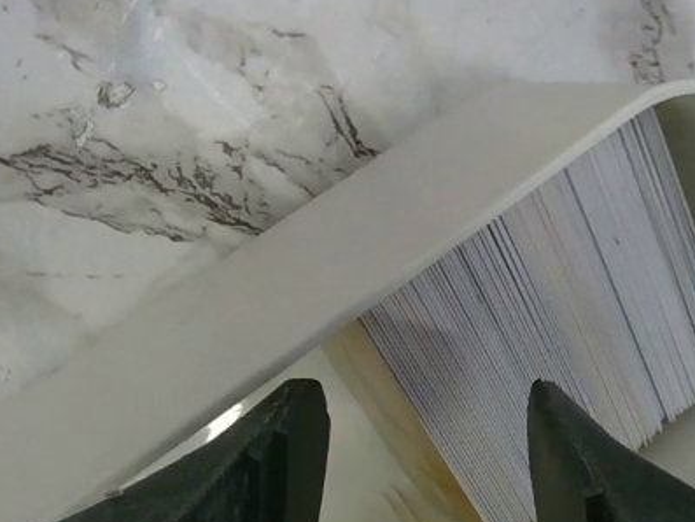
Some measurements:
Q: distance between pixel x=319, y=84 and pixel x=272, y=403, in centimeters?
10.2 centimeters
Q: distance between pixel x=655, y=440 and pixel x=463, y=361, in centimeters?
6.3 centimeters
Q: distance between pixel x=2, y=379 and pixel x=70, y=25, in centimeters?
8.7 centimeters
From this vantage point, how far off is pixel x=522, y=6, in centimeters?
21.4 centimeters
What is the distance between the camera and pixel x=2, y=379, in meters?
0.198 meters
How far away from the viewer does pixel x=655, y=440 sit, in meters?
0.192 meters
